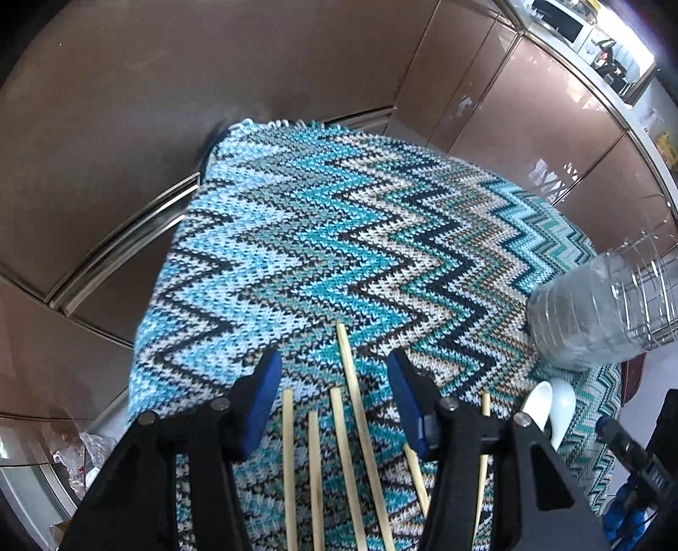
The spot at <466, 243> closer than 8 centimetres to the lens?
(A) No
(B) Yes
A
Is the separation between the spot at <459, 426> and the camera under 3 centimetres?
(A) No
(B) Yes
A
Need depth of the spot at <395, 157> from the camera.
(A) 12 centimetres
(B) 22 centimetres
B
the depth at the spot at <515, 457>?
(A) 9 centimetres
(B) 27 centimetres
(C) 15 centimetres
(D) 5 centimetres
D
